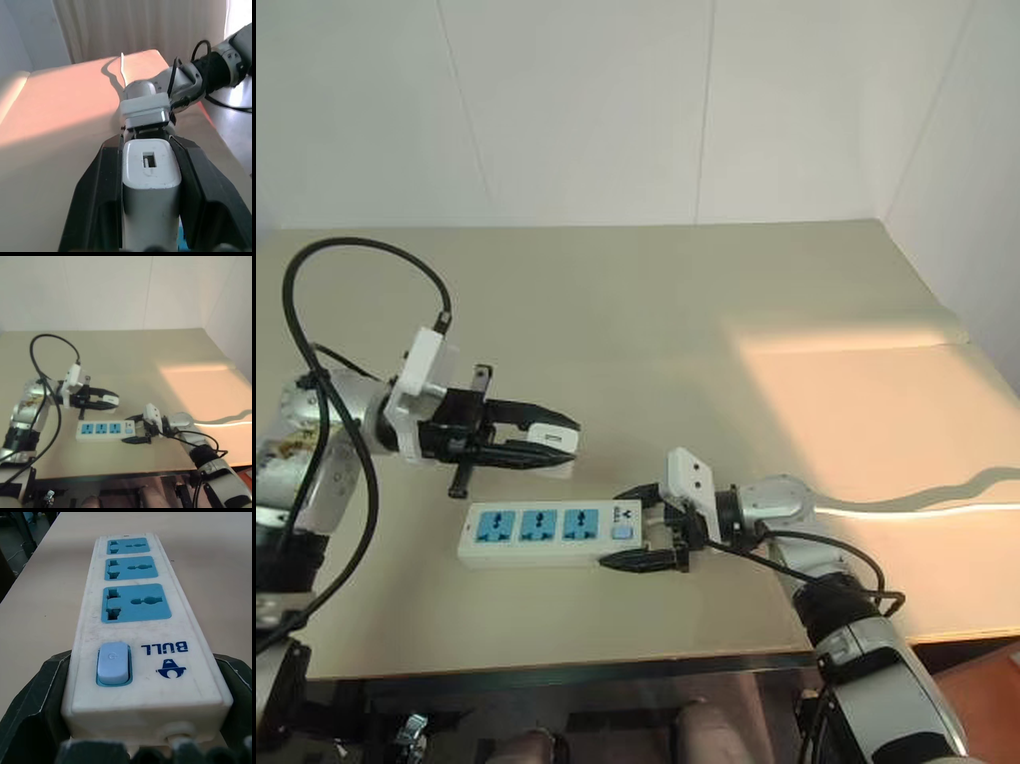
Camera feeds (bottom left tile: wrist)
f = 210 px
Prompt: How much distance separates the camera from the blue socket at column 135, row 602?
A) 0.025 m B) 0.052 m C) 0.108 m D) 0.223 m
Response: C) 0.108 m

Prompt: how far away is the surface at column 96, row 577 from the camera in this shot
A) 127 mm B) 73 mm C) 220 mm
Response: A) 127 mm

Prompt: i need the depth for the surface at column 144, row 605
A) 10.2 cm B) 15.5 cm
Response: A) 10.2 cm

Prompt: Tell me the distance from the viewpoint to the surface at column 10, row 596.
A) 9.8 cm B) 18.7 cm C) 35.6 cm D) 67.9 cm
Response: B) 18.7 cm

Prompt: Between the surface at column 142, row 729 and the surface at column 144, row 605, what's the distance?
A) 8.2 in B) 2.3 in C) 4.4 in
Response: B) 2.3 in

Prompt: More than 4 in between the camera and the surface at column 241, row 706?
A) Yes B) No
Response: B) No

